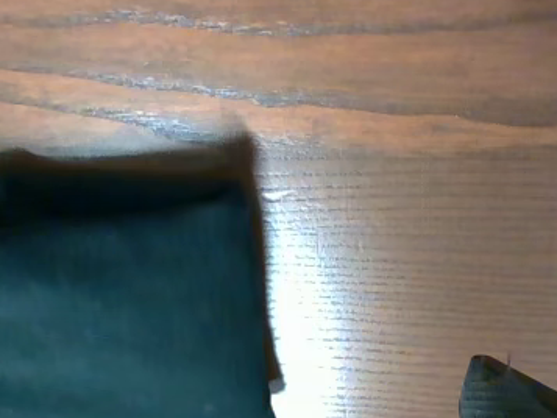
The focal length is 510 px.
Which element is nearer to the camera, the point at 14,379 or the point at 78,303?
the point at 78,303

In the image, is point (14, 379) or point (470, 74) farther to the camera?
point (14, 379)

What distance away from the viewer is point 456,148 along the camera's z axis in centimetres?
20.8

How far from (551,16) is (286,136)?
0.100 meters

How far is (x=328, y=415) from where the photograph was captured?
255mm

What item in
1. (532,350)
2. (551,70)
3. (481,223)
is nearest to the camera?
(551,70)

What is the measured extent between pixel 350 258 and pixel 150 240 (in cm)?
8.6

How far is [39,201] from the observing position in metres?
0.214

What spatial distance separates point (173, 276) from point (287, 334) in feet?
0.212

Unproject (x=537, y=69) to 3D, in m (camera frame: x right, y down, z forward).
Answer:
(0.092, -0.050, 0.197)

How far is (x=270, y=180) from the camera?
0.699 ft

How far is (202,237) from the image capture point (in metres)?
0.204

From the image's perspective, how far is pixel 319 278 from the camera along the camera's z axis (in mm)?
228

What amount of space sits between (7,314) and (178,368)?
3.12 inches

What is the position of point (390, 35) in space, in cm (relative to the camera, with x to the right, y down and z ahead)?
(4.0, -6.4, 19.3)

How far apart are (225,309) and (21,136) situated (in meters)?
0.116

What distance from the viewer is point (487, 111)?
0.664 feet

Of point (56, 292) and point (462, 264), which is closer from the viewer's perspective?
point (56, 292)

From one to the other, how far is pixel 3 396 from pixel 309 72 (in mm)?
209

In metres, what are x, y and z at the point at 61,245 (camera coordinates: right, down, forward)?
(-0.090, 0.015, 0.201)

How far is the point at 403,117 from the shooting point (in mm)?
204

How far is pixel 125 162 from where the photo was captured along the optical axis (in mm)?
211

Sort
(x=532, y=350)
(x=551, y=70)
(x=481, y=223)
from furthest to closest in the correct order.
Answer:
(x=532, y=350)
(x=481, y=223)
(x=551, y=70)
